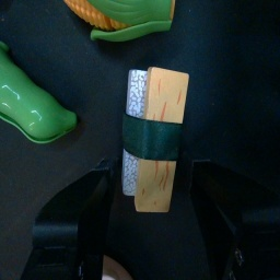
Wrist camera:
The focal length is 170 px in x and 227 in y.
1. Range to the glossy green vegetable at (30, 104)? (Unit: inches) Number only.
4.7
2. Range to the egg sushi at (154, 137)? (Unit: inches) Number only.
4.6
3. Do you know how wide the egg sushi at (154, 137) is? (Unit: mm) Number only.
41
